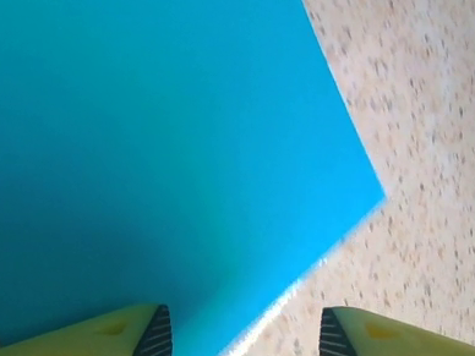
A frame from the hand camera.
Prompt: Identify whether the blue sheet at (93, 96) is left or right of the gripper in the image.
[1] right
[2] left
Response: 2

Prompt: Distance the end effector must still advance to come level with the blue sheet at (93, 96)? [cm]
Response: 1.5 centimeters

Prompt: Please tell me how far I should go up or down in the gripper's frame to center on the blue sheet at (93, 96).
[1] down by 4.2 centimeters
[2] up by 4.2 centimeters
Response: 2

